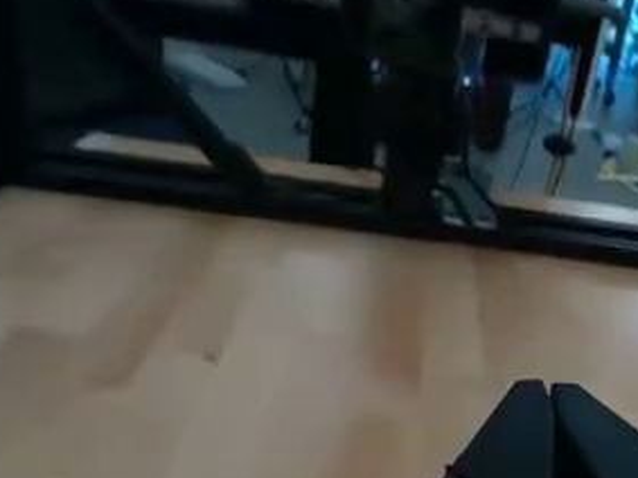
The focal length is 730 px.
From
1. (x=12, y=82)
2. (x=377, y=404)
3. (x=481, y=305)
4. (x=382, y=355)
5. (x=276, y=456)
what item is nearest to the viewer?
(x=276, y=456)

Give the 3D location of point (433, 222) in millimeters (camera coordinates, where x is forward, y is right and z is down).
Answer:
(692, 110, -16)

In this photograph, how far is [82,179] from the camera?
71.4cm

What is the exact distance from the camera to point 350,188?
0.742 meters

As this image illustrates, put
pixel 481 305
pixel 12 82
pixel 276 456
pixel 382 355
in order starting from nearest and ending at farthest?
pixel 276 456
pixel 382 355
pixel 481 305
pixel 12 82

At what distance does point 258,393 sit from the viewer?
452 mm

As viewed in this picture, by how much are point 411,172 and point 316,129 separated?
475mm

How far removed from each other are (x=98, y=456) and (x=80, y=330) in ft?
0.420

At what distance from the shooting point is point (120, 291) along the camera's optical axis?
0.554 meters

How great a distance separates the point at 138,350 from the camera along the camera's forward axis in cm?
48.6

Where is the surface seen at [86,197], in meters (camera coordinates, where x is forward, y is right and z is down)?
(0.710, -0.200, -0.035)

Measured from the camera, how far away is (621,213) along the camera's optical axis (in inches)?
31.49

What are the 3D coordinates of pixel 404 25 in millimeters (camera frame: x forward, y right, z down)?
(417, 49, -120)

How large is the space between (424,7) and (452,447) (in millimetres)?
253

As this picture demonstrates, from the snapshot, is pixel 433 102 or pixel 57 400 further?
pixel 433 102

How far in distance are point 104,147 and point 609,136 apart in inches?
154.04

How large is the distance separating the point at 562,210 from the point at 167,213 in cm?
41.0

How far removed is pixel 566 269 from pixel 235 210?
31.4cm

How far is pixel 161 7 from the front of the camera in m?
1.138

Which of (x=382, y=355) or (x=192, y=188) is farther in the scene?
(x=192, y=188)

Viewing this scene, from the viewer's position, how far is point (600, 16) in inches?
18.37

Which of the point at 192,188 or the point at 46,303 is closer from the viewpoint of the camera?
the point at 46,303

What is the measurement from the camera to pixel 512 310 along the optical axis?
575mm
